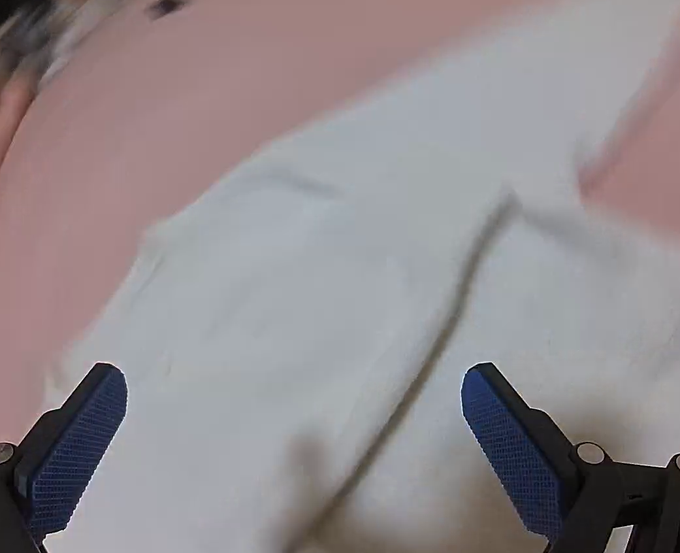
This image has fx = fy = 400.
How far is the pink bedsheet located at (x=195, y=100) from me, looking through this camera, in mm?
452
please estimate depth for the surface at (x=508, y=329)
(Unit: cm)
21.2
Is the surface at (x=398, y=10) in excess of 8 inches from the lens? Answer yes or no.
Yes
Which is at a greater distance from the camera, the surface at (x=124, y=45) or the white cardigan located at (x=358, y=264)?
surface at (x=124, y=45)
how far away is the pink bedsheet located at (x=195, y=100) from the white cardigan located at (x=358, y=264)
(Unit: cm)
34.3
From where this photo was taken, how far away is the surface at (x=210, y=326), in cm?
28.4
